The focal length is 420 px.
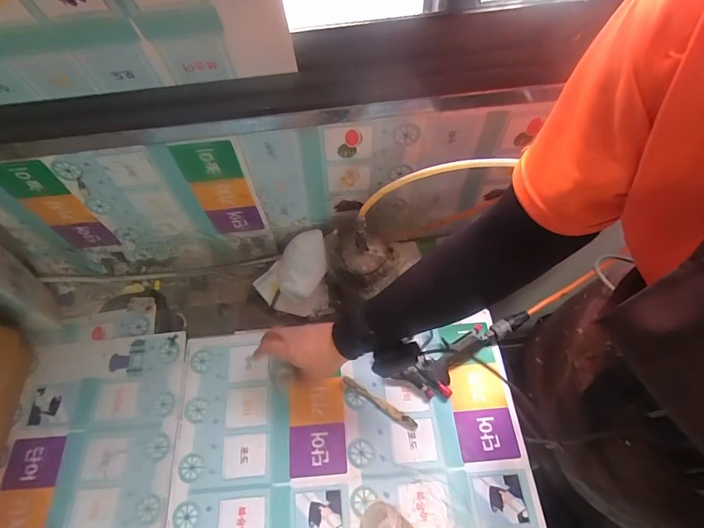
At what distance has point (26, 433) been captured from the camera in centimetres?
68.6

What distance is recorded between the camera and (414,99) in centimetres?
54.6

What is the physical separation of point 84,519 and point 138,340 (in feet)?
0.894

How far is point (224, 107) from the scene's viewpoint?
1.709 feet

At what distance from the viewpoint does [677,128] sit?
23.7cm

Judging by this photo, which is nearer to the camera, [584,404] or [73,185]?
[584,404]

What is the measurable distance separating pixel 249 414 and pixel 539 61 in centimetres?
66.0

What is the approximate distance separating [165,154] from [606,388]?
613mm

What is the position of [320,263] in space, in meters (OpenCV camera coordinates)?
(-0.055, -0.001, 0.718)

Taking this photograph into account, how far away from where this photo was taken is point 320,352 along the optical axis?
0.583 m

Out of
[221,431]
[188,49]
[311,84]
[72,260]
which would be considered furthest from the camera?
[72,260]

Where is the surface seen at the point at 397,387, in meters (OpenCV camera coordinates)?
(0.075, 0.202, 0.688)

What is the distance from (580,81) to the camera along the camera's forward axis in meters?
0.284

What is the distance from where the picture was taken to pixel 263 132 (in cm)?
56.3

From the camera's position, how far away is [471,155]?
2.081 feet

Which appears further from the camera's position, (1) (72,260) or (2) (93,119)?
(1) (72,260)

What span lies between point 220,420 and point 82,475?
22.5 cm

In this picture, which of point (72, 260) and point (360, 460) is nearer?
point (360, 460)

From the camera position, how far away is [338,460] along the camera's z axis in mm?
643

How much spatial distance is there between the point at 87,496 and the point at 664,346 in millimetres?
774

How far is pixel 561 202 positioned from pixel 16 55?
556 mm

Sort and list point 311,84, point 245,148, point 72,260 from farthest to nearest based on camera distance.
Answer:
point 72,260
point 245,148
point 311,84

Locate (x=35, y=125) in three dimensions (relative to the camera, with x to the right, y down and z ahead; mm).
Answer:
(-394, -173, 512)
